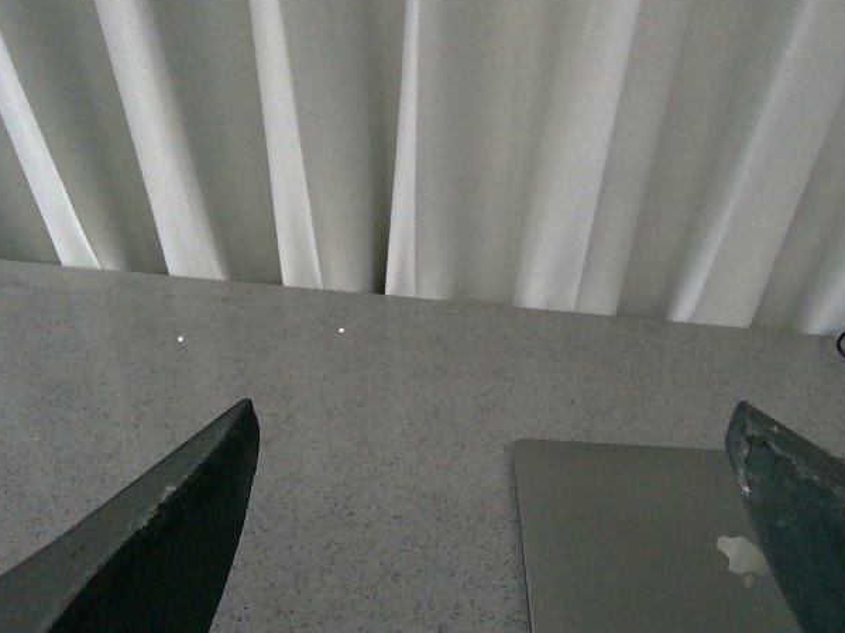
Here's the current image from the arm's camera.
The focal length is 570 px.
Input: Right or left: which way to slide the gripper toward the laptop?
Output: right
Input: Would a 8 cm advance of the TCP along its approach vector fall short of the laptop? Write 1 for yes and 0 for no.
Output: 1
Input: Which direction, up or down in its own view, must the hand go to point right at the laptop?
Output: down
